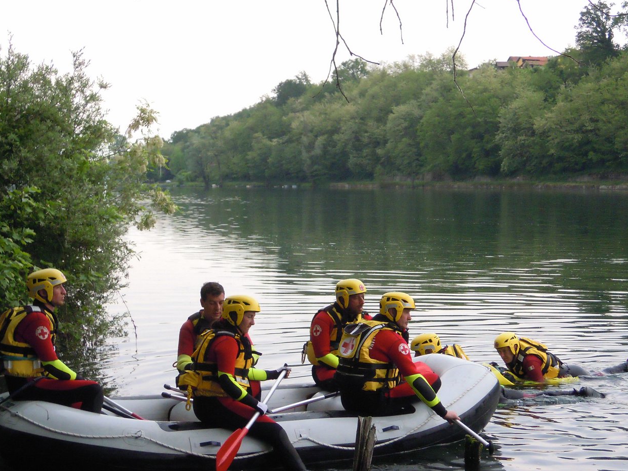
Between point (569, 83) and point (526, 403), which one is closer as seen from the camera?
point (526, 403)

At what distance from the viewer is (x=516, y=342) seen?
30.6 ft

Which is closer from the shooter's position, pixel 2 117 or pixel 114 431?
pixel 114 431

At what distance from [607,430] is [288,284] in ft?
35.2

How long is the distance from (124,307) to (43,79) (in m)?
5.66

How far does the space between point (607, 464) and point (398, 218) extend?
3113 cm

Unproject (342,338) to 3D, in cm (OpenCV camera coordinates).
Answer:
(30, 108, 811)

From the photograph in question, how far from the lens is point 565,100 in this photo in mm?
70355

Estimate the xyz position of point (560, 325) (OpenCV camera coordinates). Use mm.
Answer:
(4116, 1508, 12786)

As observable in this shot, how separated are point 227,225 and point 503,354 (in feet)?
92.8

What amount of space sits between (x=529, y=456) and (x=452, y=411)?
830mm

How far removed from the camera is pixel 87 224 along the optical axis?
11041 millimetres

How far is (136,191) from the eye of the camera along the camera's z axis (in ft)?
42.0

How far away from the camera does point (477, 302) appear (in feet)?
49.2

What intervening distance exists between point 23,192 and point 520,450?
22.0 ft

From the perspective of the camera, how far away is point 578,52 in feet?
240

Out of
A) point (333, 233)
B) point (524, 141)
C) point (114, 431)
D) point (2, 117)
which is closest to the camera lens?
point (114, 431)

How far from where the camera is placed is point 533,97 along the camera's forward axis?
72653 mm

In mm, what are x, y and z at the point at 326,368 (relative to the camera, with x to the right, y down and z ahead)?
(139, 1420, 8283)

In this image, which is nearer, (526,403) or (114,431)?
(114,431)

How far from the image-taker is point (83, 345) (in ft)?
39.4

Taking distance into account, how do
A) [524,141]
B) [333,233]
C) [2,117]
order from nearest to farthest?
[2,117]
[333,233]
[524,141]

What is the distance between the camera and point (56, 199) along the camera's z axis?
10.8 meters
